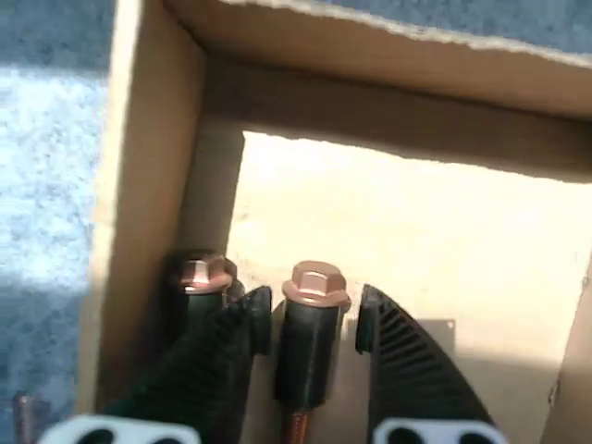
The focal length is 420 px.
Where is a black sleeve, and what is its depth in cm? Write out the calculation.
Position in the image: (309, 348)
Endpoints: (297, 411), (313, 307)
Size in pixels = sqrt((313 - 297)**2 + (411 - 307)**2) = 105 px
Physical size ~ 3.1 cm
Depth = focal length * physical size / size in pixels = 420 * 3.1 / 105 = 12.4 cm
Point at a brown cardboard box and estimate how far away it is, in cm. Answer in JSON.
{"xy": [148, 184], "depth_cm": 10.3}
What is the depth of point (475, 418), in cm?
7.7
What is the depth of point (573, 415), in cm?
14.1
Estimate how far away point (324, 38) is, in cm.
9.9
